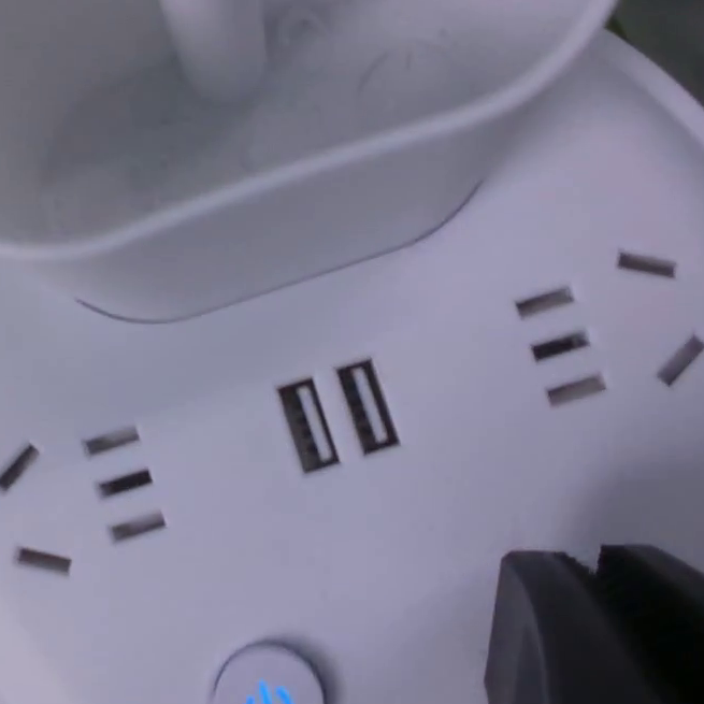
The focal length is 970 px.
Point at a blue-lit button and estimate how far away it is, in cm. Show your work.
Position in the image: (267, 697)
Edge pixels: (212, 699), (324, 699)
Size in the image = 324 − 212 = 112 px
Real size ≈ 1.5 cm
Distance = focal length × real size / size in the image = 970 × 1.5 / 112 = 13.0 cm
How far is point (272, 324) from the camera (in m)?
0.134
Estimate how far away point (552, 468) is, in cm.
13.0
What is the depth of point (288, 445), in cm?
13.4
